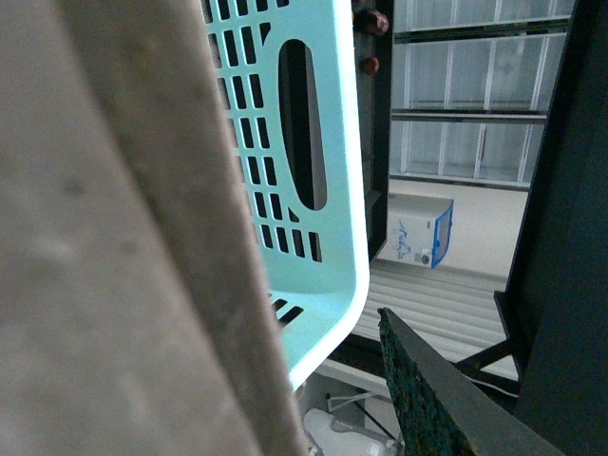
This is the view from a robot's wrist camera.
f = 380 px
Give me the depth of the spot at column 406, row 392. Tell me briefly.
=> About 8.4 centimetres from the camera.
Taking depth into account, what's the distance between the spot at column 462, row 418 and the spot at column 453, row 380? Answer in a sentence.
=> They're about 0.9 centimetres apart.
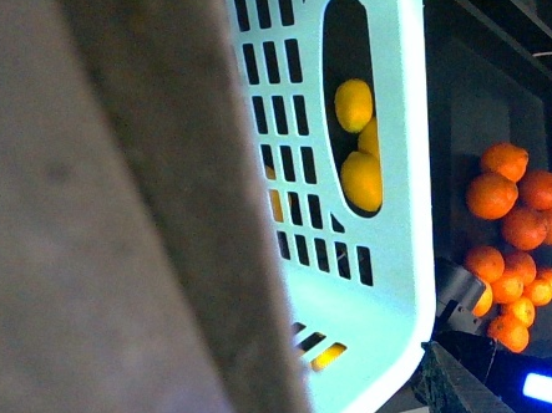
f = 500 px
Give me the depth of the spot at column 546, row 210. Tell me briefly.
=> About 101.1 centimetres from the camera.
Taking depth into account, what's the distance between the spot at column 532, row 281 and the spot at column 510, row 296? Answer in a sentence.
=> They're about 10.4 centimetres apart.
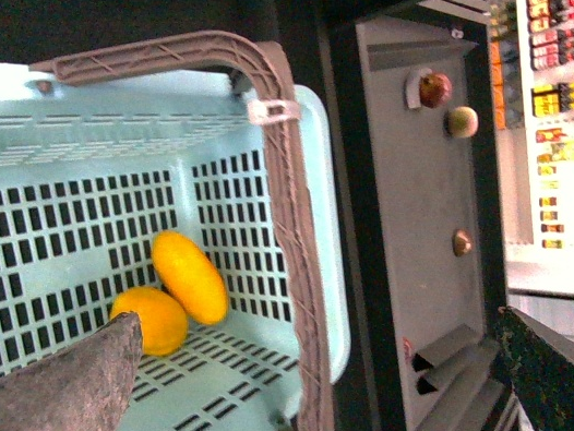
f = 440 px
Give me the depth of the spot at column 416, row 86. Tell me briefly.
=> About 100.5 centimetres from the camera.
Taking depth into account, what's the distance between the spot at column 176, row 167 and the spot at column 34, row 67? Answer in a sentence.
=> They're about 29.7 centimetres apart.
